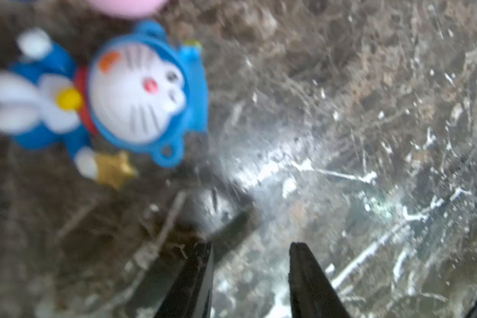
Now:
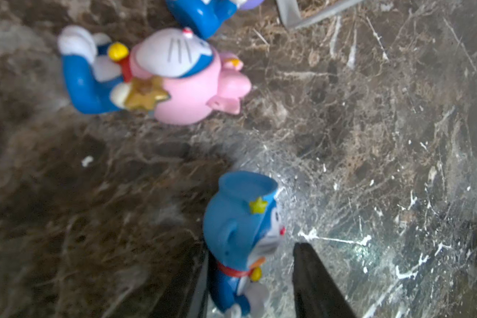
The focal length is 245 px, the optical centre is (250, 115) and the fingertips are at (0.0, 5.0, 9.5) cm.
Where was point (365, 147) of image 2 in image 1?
[375, 74]
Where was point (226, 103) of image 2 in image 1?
out of view
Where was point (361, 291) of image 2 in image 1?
[361, 228]
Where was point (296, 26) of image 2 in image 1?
out of view
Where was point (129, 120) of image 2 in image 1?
[72, 15]
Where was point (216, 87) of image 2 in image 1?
out of view
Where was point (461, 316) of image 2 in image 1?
[473, 262]
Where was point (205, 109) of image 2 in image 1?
out of view
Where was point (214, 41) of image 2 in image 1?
out of view
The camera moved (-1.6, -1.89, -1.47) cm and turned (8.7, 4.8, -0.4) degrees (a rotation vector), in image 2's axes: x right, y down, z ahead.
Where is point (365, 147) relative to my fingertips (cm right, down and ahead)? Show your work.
Same point in image 1: (375, 74)
Lens distortion: small, but non-square pixels can throw off triangulation
Estimated depth ≈ 15.5 cm
Right of the camera = (x - centre x) * depth / focal length = (365 - 250) * 15.5 / 245 = 7.3 cm
Down from the camera = (y - centre y) * depth / focal length = (147 - 115) * 15.5 / 245 = 2.0 cm
Offset = (right, down, depth) - fingertips = (7.3, 2.0, 15.5) - (0.0, 5.0, 9.5) = (7.3, -3.0, 6.0) cm
If I closed now, would that point be between the fingertips? no
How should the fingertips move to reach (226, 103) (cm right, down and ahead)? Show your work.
Same point in image 1: out of view, so can't triangulate
Estimated depth ≈ 7.6 cm
Right of the camera = (x - centre x) * depth / focal length = (226 - 250) * 7.6 / 245 = -0.7 cm
Down from the camera = (y - centre y) * depth / focal length = (103 - 115) * 7.6 / 245 = -0.4 cm
Offset = (right, down, depth) - fingertips = (-0.7, -0.4, 7.6) - (0.0, 5.0, 9.5) = (-0.7, -5.4, -1.9) cm
If I closed now, would that point be between the fingertips? no
